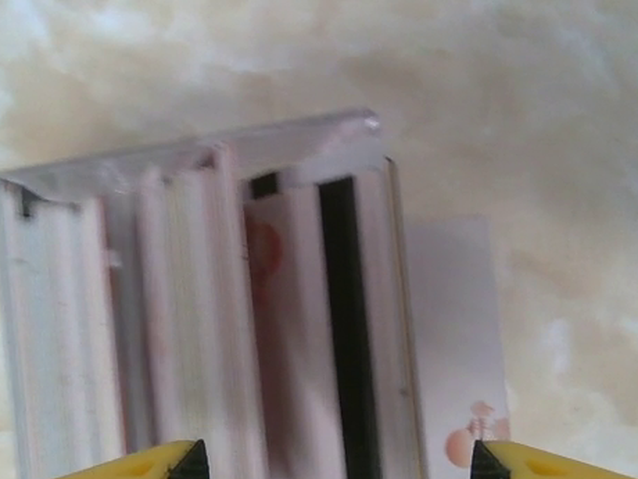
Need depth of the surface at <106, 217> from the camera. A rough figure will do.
Approximately 0.13 metres.
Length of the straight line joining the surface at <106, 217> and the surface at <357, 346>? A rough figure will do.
Approximately 0.07 metres.
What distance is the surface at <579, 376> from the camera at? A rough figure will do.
Approximately 0.17 metres.
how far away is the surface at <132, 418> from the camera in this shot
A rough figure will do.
Approximately 0.12 metres.
